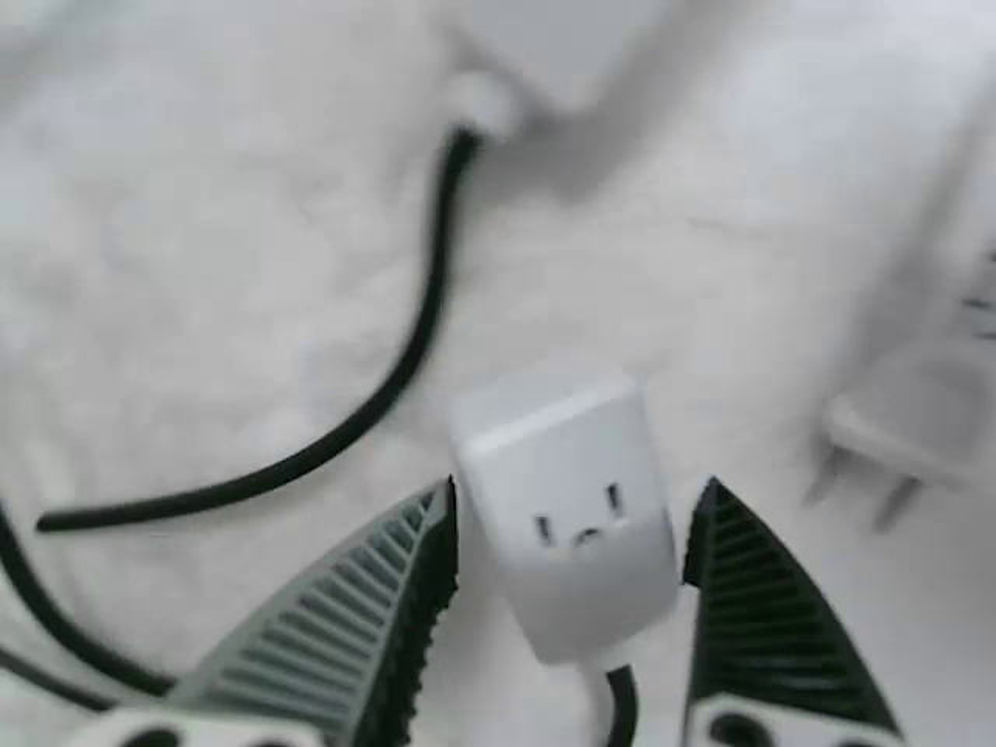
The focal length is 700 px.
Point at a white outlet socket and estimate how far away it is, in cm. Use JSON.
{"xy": [568, 522], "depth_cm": 11.0}
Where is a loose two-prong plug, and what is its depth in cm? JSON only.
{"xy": [918, 438], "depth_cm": 11.2}
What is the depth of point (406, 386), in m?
0.13
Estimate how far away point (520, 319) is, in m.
0.13
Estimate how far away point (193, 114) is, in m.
0.12
